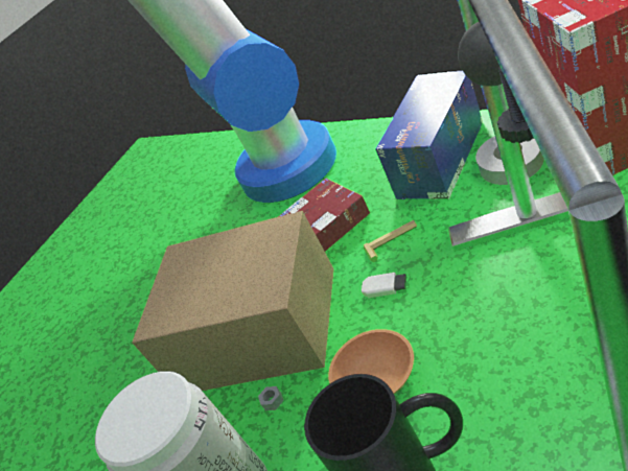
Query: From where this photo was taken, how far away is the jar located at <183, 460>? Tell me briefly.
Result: 0.476 m from the camera.
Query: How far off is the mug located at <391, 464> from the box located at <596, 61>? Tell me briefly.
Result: Best guess: 0.393 m.
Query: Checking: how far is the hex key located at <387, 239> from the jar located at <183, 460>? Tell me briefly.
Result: Approximately 0.341 m.
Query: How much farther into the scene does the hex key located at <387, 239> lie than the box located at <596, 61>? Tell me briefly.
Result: It's 0.139 m deeper.
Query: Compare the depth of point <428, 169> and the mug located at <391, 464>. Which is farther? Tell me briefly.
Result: Point <428, 169> sits farther back.
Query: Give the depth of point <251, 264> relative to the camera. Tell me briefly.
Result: Looks like 0.651 m.
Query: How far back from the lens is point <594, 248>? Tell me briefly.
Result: It's 0.254 m away.
